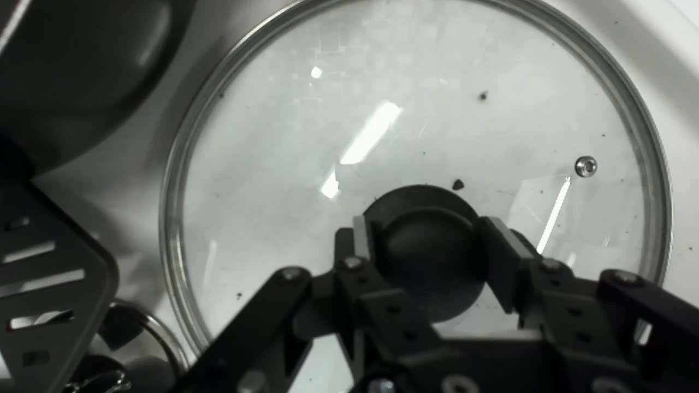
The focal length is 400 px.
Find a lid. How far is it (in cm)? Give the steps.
Pixel: (460, 96)
Endpoints: (164, 189), (648, 115)
Span in pixels = sqrt((648 - 164)**2 + (189 - 115)**2) = 490 px
True span ~ 24.5 cm
Distance from the camera = focal length * true span / span in pixels = 400 * 24.5 / 490 = 20.0 cm
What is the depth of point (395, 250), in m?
0.154
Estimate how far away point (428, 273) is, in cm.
15.4
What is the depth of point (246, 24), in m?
0.207
